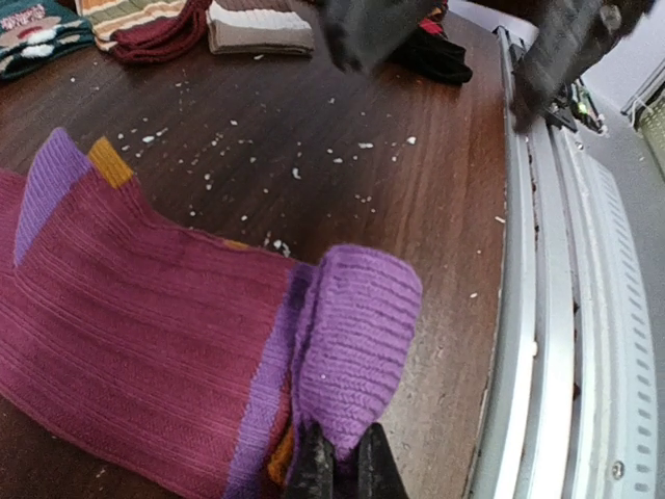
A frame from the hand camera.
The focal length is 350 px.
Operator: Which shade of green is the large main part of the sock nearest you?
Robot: Maroon
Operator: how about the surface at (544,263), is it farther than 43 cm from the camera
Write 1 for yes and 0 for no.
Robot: 0
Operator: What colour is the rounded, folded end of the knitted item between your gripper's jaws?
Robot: Purple
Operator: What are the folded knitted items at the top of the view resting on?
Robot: They are resting on a dark brown wood-grain surface.
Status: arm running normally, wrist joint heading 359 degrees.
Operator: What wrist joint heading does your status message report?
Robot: The status message reports a wrist joint heading of 359 degrees.
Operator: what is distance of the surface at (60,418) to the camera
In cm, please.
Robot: It's 6.8 cm away.
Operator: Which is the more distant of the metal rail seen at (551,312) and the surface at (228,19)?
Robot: The surface at (228,19) sits farther back.
